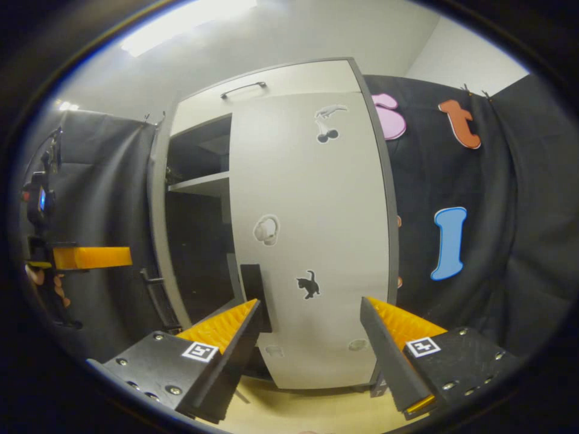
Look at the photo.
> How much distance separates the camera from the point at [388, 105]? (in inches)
21 in.
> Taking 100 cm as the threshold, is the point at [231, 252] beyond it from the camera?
no
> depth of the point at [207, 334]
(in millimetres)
89 mm, roughly.
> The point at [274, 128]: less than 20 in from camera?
yes
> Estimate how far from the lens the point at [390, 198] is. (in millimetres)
Its depth is about 262 mm.
